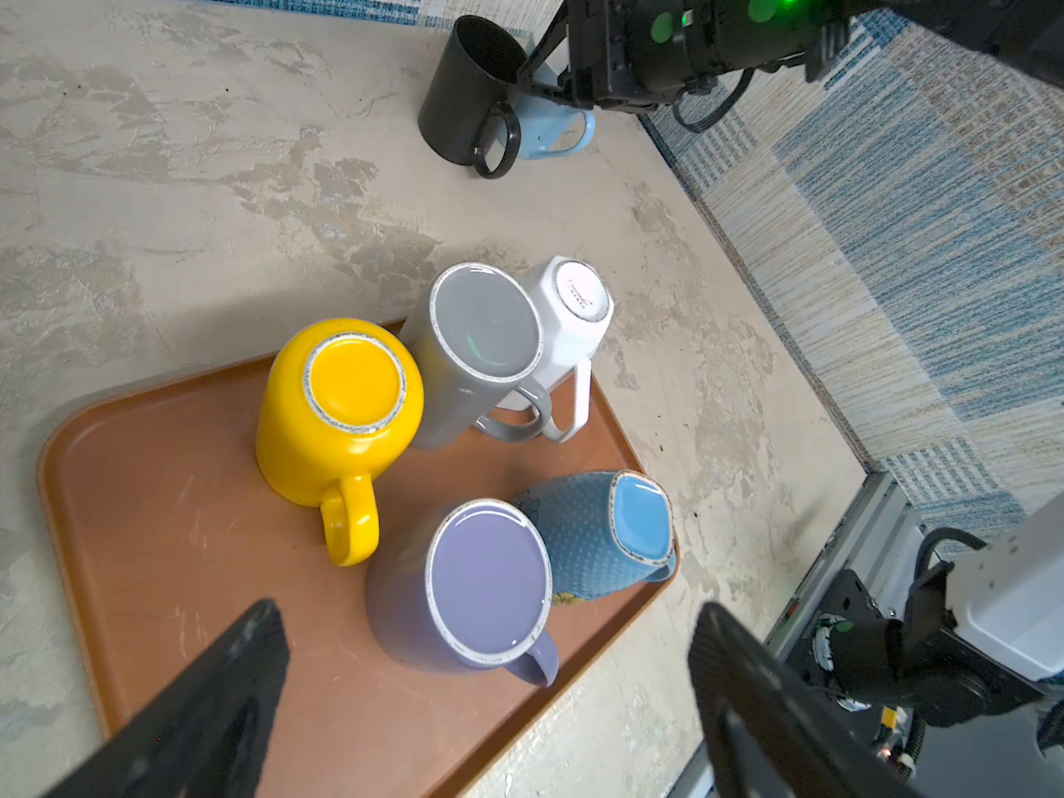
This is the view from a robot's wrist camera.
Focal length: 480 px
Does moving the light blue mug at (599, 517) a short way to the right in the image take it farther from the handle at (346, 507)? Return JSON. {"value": "yes"}
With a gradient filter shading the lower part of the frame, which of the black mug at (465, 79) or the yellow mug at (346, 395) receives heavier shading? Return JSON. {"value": "the yellow mug"}
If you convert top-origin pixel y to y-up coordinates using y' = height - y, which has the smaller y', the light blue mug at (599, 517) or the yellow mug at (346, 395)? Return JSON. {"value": "the light blue mug"}
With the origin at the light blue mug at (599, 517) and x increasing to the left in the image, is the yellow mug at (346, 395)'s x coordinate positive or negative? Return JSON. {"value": "positive"}
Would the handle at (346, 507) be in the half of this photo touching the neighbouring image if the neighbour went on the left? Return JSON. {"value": "yes"}
